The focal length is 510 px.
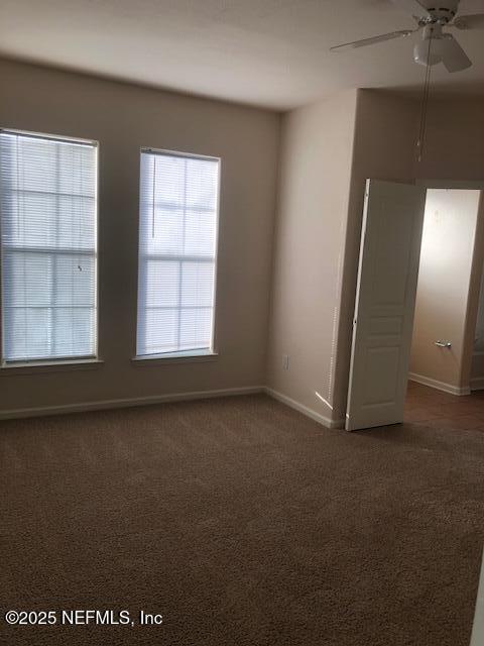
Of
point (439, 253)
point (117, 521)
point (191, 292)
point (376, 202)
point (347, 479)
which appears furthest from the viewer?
point (439, 253)

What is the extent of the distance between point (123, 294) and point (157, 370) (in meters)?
0.79

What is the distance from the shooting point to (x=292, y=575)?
2.41 metres

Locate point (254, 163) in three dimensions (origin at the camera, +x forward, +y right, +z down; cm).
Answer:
(491, 12, -153)

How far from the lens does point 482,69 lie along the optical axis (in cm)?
342

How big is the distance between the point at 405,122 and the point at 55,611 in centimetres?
413

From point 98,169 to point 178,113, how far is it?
2.89ft

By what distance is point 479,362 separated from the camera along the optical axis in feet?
19.5

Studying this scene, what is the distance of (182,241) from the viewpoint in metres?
4.71

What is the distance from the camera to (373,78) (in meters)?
3.74

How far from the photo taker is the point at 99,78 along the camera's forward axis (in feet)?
13.5

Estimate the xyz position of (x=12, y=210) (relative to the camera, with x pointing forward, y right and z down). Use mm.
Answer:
(3977, -1773, -869)

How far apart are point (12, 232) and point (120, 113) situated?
1313 millimetres

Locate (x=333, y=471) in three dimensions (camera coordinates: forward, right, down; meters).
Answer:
(3.53, 0.63, 1.02)

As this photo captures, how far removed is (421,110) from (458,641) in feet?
12.5

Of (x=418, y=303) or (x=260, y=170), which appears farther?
(x=418, y=303)

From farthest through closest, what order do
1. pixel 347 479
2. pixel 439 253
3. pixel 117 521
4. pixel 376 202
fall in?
pixel 439 253
pixel 376 202
pixel 347 479
pixel 117 521

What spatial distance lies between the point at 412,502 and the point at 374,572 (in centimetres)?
83

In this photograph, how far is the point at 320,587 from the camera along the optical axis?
233 cm

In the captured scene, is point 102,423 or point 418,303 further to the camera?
point 418,303

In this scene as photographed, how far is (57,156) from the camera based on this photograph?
4.09 meters

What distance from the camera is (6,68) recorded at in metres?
3.80

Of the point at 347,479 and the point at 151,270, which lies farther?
the point at 151,270
